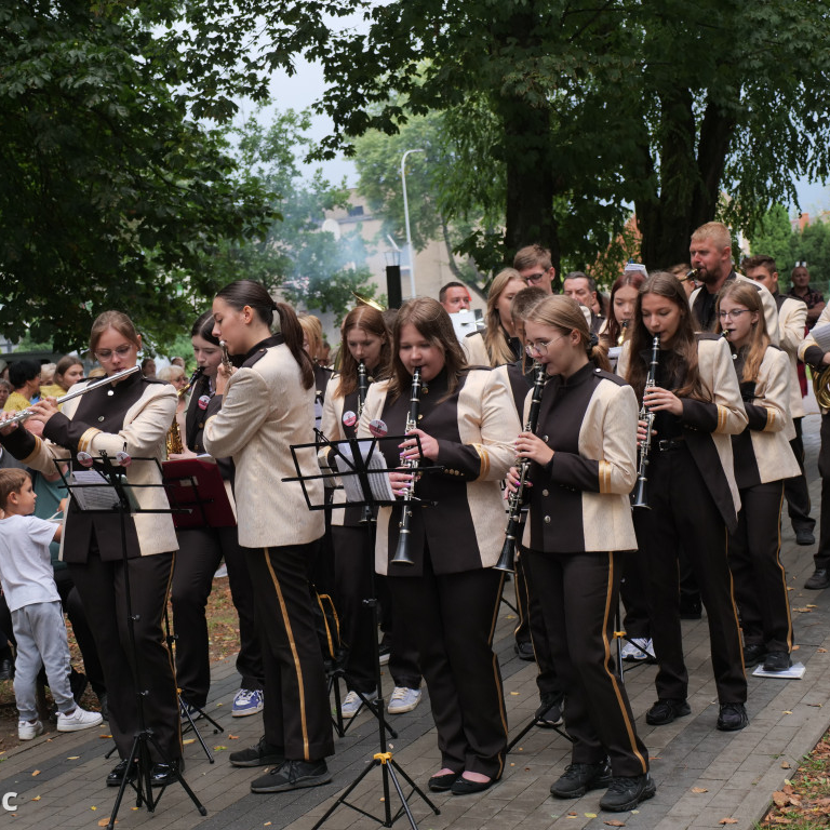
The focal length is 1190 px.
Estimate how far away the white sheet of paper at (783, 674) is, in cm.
648.8
